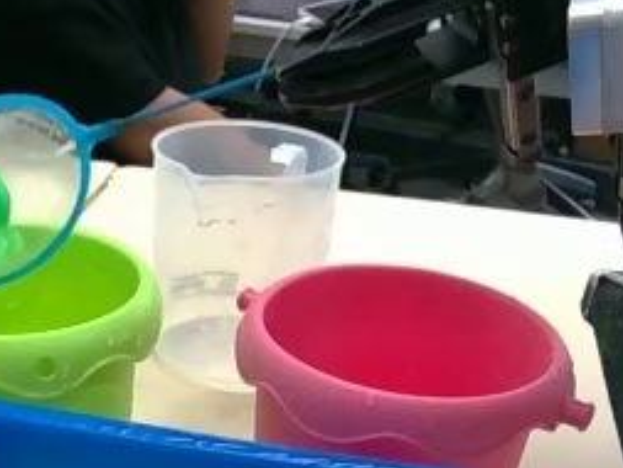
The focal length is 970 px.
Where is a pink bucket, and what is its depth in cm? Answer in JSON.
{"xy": [370, 360], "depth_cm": 38.1}
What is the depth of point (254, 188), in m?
0.402
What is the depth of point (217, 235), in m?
0.423
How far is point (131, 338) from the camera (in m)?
0.324
